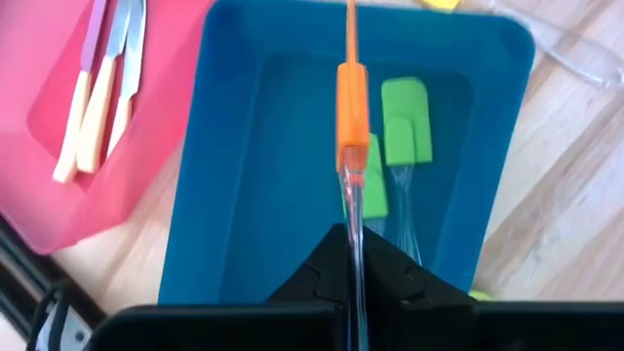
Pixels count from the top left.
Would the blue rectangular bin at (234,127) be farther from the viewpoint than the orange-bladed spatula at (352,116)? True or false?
true
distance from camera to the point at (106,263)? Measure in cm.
30.6 cm or so.
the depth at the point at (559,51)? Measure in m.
Looks like 0.202 m.
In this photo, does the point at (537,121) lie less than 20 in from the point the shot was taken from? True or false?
true
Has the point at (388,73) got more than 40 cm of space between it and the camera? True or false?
false
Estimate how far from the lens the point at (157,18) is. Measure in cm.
I'd estimate 27.9 cm.
